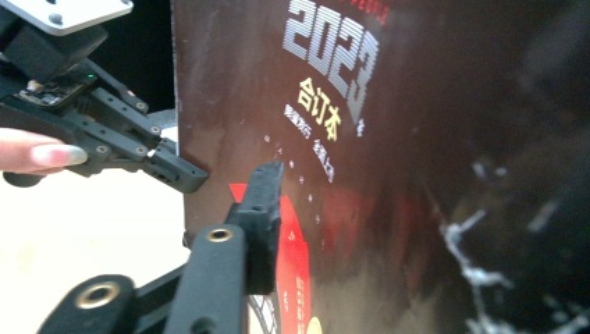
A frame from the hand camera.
Q: I want to know how far the surface at 180,173 is from the camera.
(A) 11.9in (B) 8.1in (C) 17.6in
A: (B) 8.1in
Q: Measure the surface at 180,173 to the surface at 74,84, straight line.
(A) 1.5in (B) 3.3in
A: (B) 3.3in
Q: is the surface at 22,59 nearer to camera compared to the surface at 153,92
(A) Yes (B) No
A: (A) Yes
